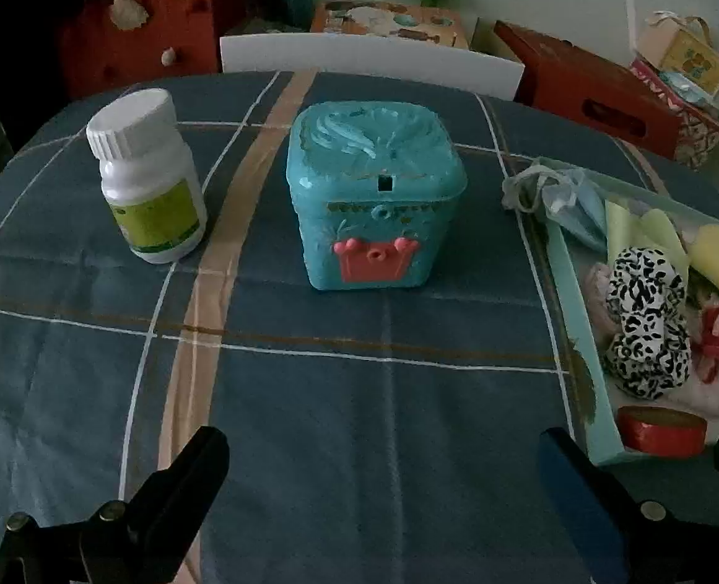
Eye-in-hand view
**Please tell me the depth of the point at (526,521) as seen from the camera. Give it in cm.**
14.6 centimeters.

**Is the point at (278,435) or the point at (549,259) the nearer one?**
The point at (278,435).

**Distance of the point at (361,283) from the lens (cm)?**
21.2 centimeters.

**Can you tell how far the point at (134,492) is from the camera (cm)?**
14.2 centimeters.

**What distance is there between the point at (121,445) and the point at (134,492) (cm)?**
2.5 centimeters.

